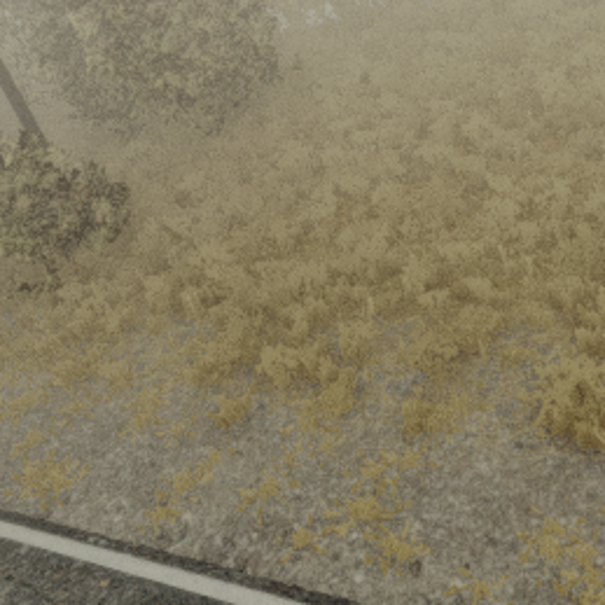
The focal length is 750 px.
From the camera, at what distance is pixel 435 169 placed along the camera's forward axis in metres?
11.3

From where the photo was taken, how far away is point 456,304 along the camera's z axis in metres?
9.18

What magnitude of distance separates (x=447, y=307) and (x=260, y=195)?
477cm

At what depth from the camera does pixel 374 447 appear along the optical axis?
7.89 m

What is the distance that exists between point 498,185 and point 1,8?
44.2 feet

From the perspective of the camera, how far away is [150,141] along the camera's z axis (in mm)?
15983

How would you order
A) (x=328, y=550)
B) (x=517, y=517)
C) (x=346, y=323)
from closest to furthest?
1. (x=517, y=517)
2. (x=328, y=550)
3. (x=346, y=323)

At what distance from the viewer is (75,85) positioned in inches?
606

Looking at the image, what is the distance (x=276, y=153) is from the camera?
13321 millimetres

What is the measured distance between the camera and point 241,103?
50.0 ft

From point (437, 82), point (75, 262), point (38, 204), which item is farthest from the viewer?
point (75, 262)

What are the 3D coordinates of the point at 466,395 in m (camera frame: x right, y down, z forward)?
(1.67, 0.91, 7.84)

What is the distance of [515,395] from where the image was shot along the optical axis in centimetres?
771

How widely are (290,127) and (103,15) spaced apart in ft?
13.2

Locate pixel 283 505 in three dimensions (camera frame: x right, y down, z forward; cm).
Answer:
(-19, 198, 778)

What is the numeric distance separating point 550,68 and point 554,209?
13.2 ft

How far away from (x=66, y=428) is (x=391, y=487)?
183 inches

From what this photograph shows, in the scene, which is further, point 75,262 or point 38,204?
point 75,262

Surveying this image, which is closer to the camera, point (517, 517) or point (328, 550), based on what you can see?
point (517, 517)

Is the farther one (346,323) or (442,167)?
(442,167)

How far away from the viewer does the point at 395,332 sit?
9.06 meters

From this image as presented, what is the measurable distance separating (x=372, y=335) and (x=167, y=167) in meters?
7.44

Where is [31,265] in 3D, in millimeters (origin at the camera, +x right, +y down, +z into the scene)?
(-4840, -736, 13306)
